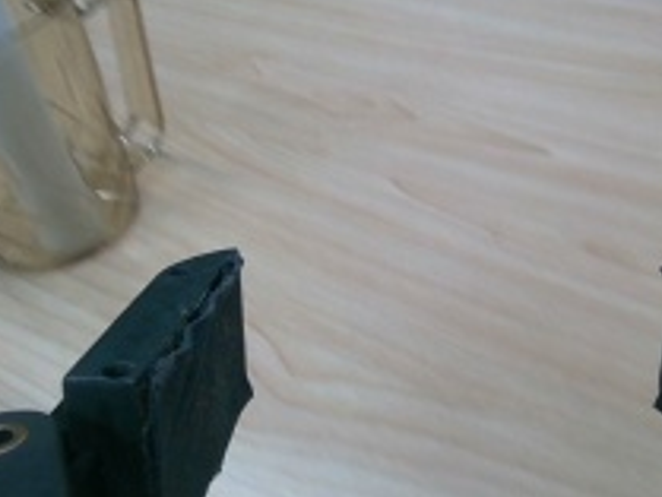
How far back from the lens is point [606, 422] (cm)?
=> 21.5
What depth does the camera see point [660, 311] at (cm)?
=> 24.4
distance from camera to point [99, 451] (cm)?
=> 7.0
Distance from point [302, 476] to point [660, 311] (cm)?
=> 14.1
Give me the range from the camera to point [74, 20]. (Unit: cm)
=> 25.7
